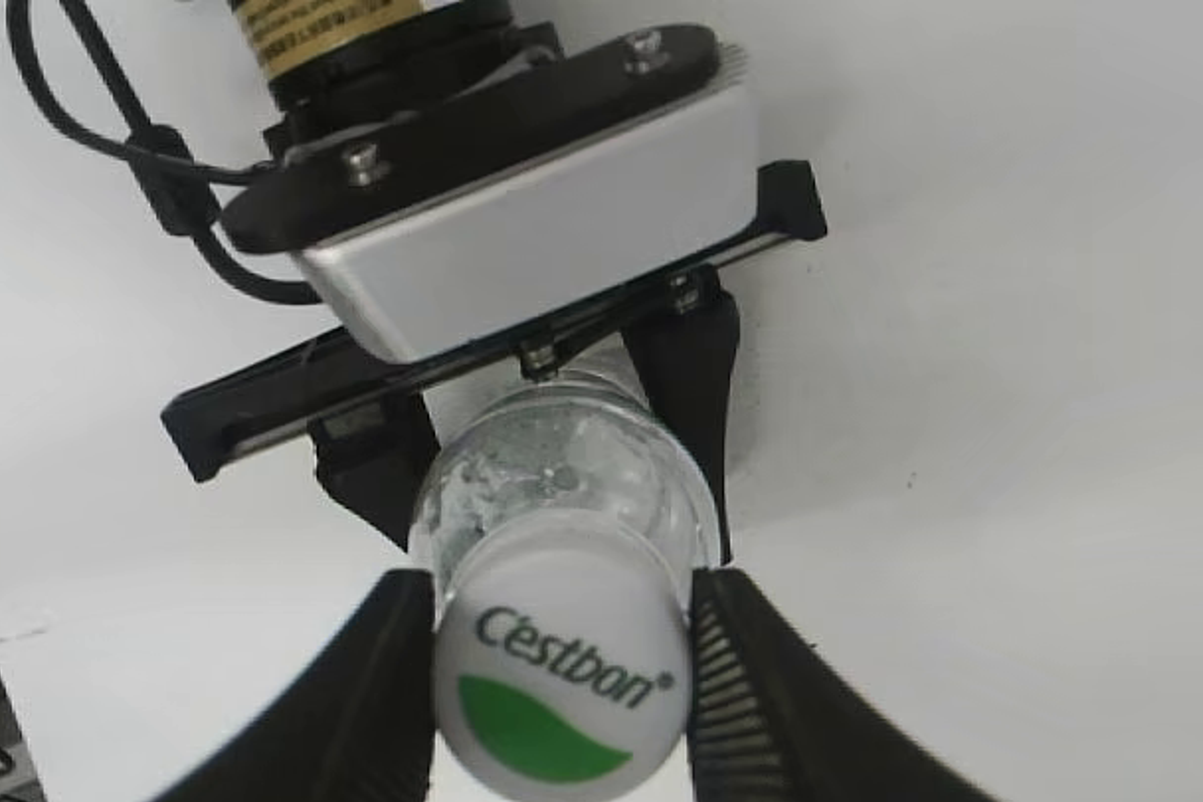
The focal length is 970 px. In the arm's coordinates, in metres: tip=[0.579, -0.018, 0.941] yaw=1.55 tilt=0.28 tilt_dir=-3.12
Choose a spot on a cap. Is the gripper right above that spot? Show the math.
Cap: pixel (555, 684)
Where the gripper would land: (565, 643)
Offset right in the picture ≈ -0.001 m
Offset up in the picture ≈ 0.001 m
Picture right, in the arm's axes = (cos(yaw), sin(yaw)) = (cos(1.55), sin(1.55)) = (0.021, 1.000)
Picture up, in the arm's axes = (-sin(yaw), cos(yaw)) = (-1.000, 0.021)
Move = offset right × picture right + offset up × picture up = -0.001 × (0.021, 1.000) + 0.001 × (-1.000, 0.021) = (-0.001, -0.001) m
New position = tip + move = (0.579, -0.018) + (-0.001, -0.001) = (0.578, -0.019) m
Distance to move = √((-0.001)² + (-0.001)²) = 0.001 m
Lined up (within 0.02 m)? 0.001 < 0.02, so yes
